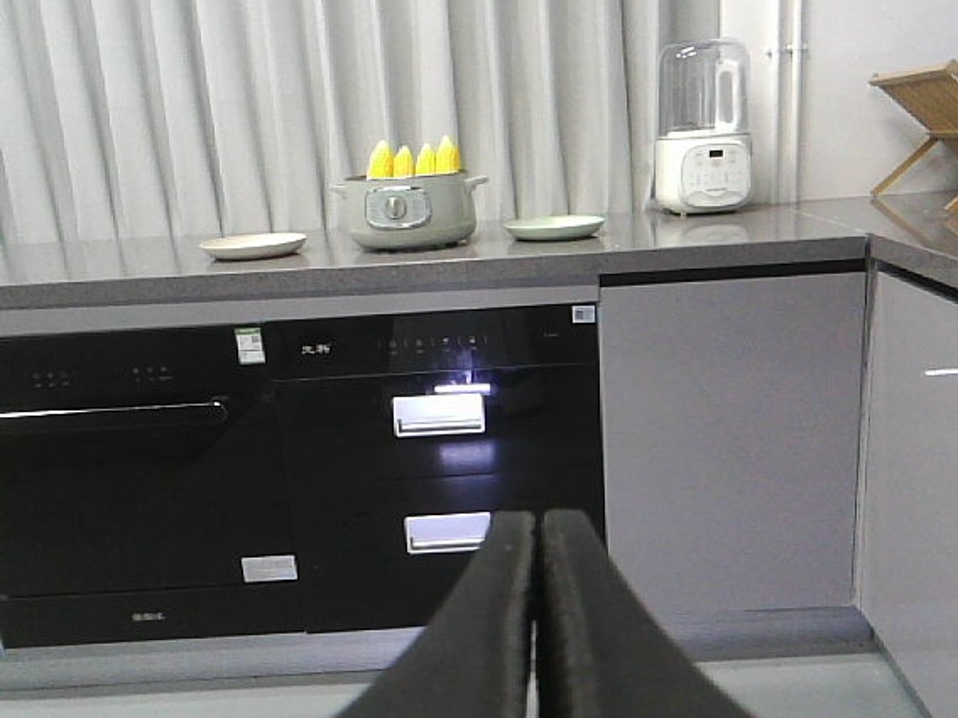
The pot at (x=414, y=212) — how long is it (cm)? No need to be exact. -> It's about 25 centimeters long.
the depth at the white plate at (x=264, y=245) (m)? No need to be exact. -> Maybe 1.56 meters.
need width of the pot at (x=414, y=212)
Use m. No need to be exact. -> roughly 0.12 meters
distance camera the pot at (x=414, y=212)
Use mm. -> It's roughly 1510 millimeters from the lens.
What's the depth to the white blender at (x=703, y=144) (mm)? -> 1792 millimeters from the camera.
